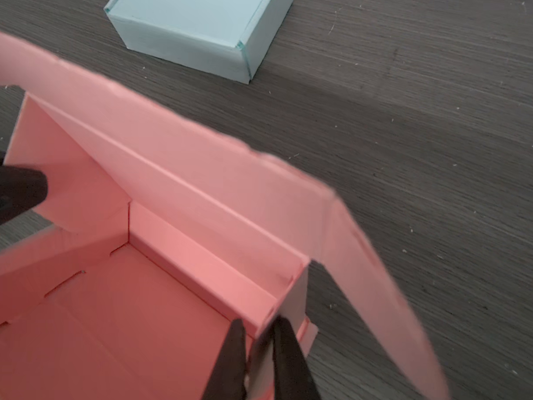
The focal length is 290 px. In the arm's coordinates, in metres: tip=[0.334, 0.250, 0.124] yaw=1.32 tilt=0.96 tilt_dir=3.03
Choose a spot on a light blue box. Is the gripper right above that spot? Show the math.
Light blue box: pixel (198, 6)
Spot straight below the gripper: (257, 332)
Error right in the image ≈ -0.063 m
Error up in the image ≈ 0.240 m
Image right, in the arm's axes = (cos(yaw), sin(yaw)) = (cos(1.32), sin(1.32)) = (0.248, 0.969)
Image up, in the arm's axes = (-sin(yaw), cos(yaw)) = (-0.969, 0.248)
Move = error right × image right + error up × image up = -0.063 × (0.248, 0.969) + 0.240 × (-0.969, 0.248) = (-0.248, -0.002) m
Goal = tip + move = (0.334, 0.250) + (-0.248, -0.002) = (0.086, 0.248) m
Length of the move = √((-0.248)² + (-0.002)²) = 0.248 m
Lined up (within 0.02 m)? 0.248 ≥ 0.02, so no
